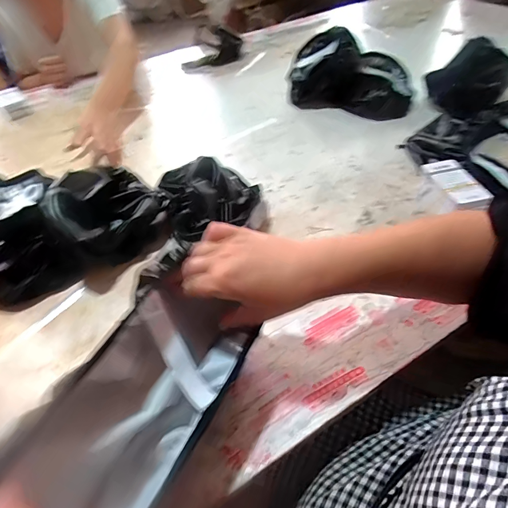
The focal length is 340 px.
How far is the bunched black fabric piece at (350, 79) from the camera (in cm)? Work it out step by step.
Edge pixels: (287, 76), (408, 76)
True span ≈ 29.9 cm
Span in the image = 408 - 287 = 121 px
Distance = focal length · true span / span in the image = 340 · 29.9 / 121 = 84.0 cm
